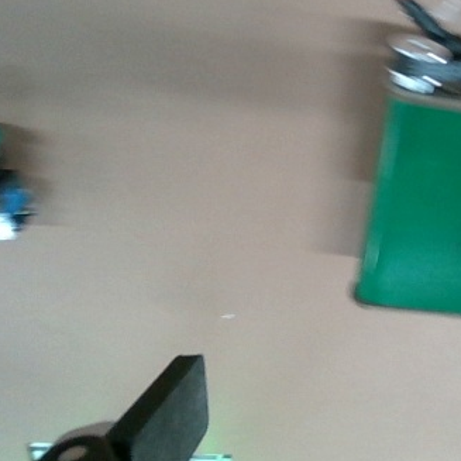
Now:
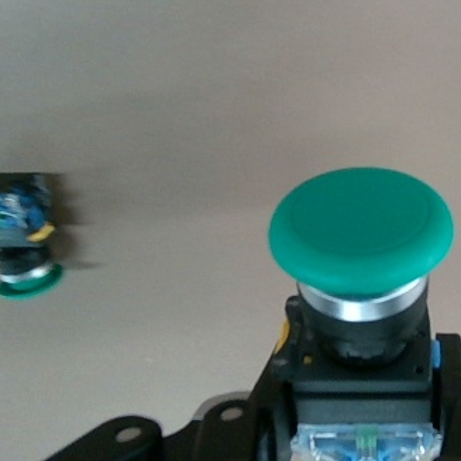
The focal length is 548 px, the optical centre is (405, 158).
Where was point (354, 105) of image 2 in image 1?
[54, 30]
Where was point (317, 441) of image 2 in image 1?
out of view
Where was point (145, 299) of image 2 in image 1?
out of view
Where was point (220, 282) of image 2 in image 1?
out of view
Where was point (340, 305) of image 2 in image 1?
out of view
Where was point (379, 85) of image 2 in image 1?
[83, 17]
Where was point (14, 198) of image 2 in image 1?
out of view
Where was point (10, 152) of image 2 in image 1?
out of view
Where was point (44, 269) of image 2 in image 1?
out of view
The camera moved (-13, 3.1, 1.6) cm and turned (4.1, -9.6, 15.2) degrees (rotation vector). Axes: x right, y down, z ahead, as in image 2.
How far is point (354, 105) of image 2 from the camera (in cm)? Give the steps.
In image 1: (54, 30)
Lens distortion: small
Without the rotation = (54, 30) rotated by (-4.1, 9.6, -15.2) degrees = (160, 155)
Shift in x = 160 - 354 = -194 px
Pixels from centre = 160 - 405 = -245 px
Depth = (focal length * move right - pixels from centre * move ahead) / shift = (548 * (-13) - (-245) * 1.6) / (-194) = (-7124 - (-392)) / (-194) = -6732 / (-194) = 34.7 cm
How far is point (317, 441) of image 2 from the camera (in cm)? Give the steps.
In image 1: out of view, so can't triangulate
Estimated depth: about 12.5 cm
